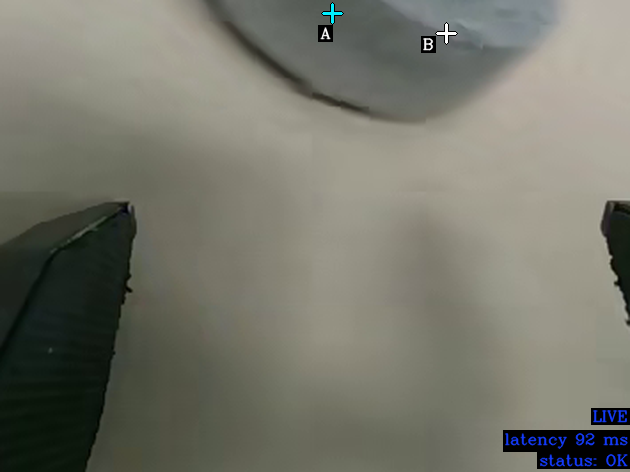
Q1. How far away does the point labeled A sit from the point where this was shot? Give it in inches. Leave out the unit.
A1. 4.6

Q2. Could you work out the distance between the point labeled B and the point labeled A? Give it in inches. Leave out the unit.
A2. 0.8

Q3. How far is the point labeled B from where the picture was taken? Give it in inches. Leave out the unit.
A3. 4.6

